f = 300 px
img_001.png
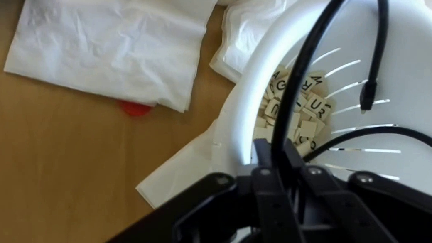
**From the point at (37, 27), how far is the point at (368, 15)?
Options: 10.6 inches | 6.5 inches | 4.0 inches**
10.6 inches

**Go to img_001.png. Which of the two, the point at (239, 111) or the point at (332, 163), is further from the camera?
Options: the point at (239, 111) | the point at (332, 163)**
the point at (332, 163)

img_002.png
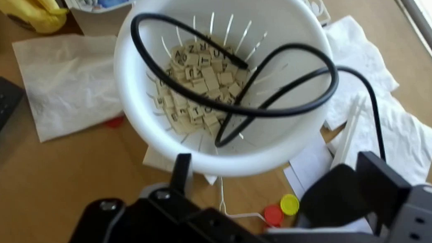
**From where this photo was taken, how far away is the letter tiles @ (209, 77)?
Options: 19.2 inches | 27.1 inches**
19.2 inches

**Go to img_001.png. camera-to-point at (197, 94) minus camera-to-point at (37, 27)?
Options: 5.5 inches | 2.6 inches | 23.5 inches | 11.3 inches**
2.6 inches

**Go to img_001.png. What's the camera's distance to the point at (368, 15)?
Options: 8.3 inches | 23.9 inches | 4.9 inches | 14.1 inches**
8.3 inches

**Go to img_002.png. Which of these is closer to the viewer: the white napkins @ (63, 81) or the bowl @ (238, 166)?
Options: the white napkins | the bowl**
the bowl

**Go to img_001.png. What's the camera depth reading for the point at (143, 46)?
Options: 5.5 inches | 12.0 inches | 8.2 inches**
12.0 inches

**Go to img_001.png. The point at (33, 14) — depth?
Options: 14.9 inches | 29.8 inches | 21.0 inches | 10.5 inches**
10.5 inches

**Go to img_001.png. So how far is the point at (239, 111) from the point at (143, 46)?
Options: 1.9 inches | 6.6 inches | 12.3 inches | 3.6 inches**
6.6 inches

